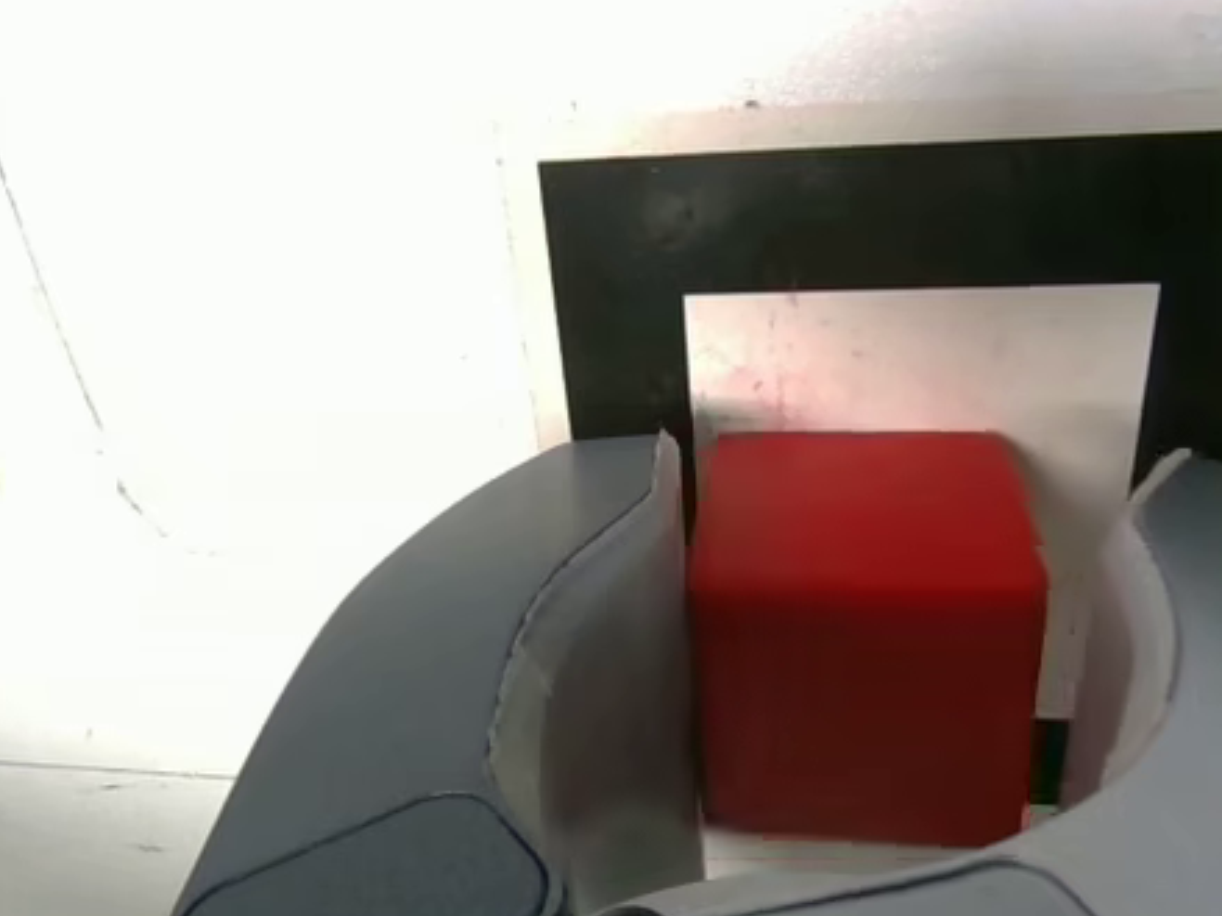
Prompt: From the image, estimate how long the red block really is.
Response: Around 2 in

Prompt: 1 in wide hole, the red block pass or not
Response: No

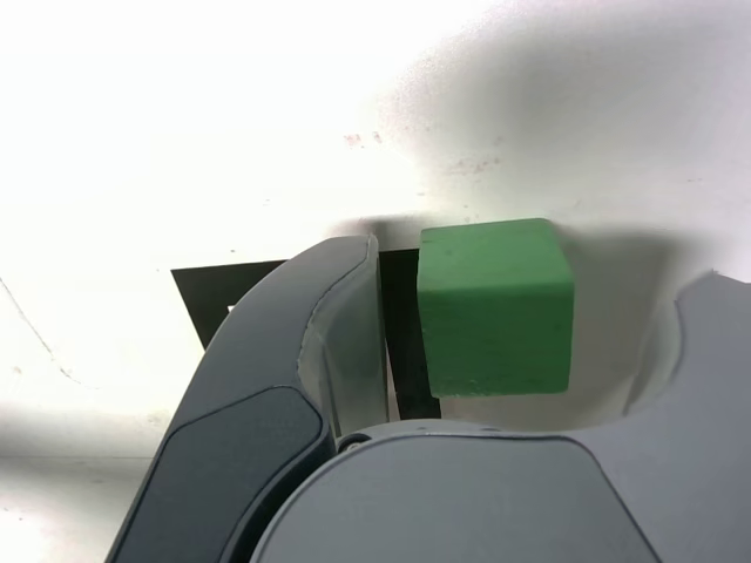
Prompt: 3 in wide hole, the green cube pass or not
Response: Yes

